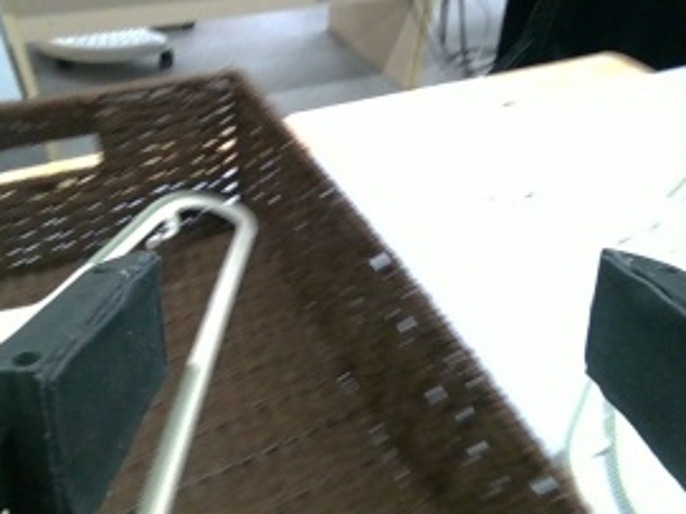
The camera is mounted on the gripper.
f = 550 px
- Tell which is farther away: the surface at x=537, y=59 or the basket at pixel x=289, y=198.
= surface at x=537, y=59
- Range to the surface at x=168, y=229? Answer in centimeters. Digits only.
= 35.6
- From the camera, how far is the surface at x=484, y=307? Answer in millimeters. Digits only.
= 380
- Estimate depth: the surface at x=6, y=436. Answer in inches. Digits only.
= 2.4
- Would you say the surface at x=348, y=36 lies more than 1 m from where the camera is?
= yes
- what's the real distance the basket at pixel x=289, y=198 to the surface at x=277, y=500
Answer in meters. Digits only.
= 0.158
